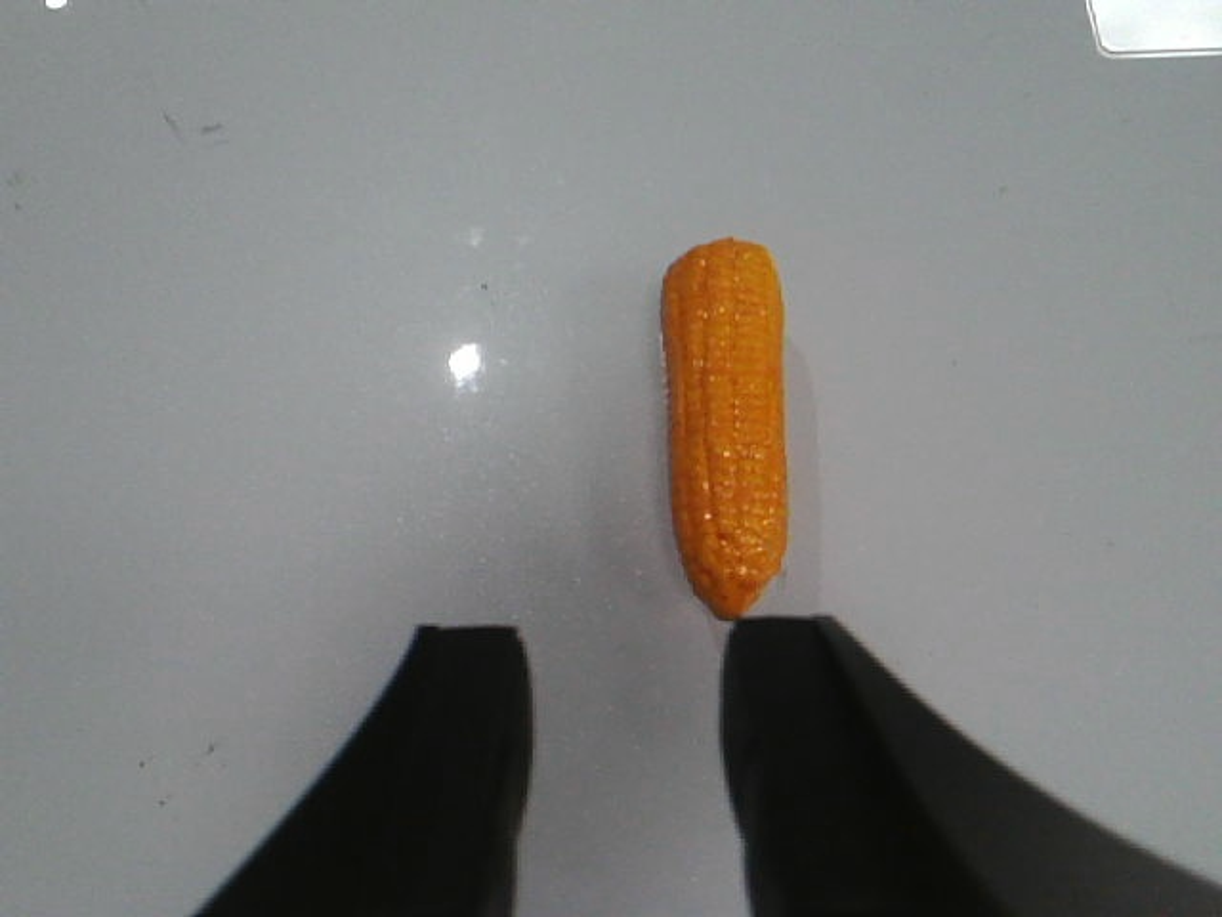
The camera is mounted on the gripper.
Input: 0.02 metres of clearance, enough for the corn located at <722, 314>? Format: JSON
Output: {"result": false}
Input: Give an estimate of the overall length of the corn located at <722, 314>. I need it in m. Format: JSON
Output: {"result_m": 0.130}
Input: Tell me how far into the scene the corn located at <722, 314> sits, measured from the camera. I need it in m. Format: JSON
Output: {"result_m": 0.316}
